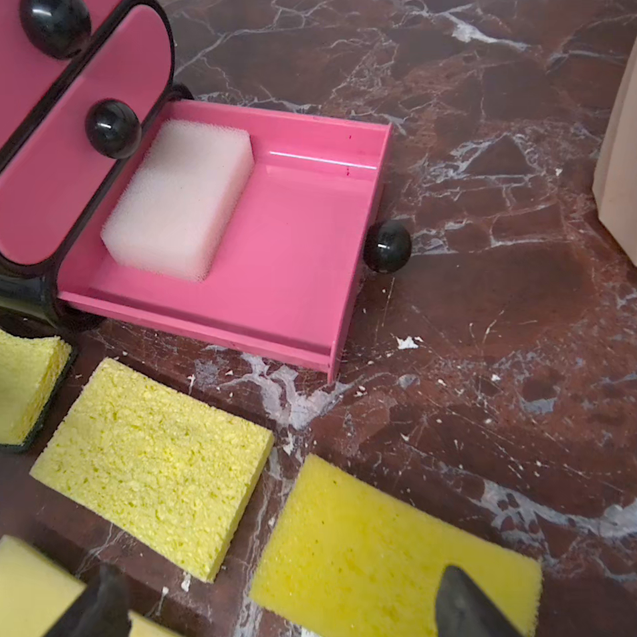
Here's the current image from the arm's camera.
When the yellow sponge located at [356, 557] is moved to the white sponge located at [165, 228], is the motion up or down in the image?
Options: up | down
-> up
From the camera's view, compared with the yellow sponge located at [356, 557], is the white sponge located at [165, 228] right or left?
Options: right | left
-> left
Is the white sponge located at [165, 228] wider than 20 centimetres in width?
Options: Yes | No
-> No
